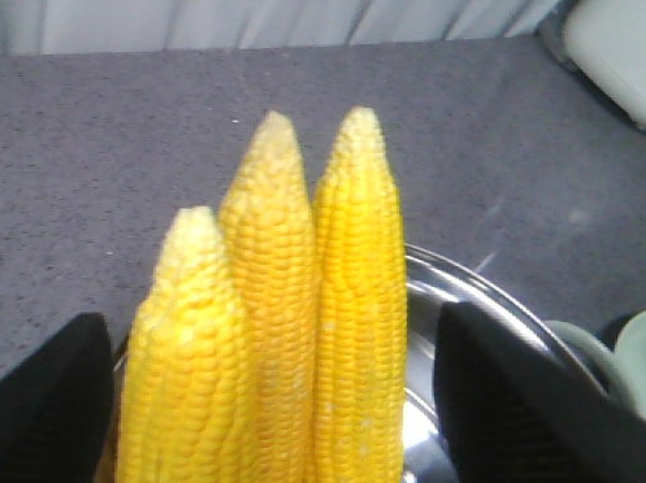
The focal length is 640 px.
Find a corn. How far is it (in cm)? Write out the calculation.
Location: (187, 465)
Edges: (128, 367), (252, 367)
Size in the image = 252 - 128 = 124 px
True size ≈ 4.0 cm
Depth = focal length × true size / size in the image = 640 × 4.0 / 124 = 20.6 cm
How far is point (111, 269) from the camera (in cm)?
41.6
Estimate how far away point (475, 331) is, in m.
0.104
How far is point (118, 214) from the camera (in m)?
0.446
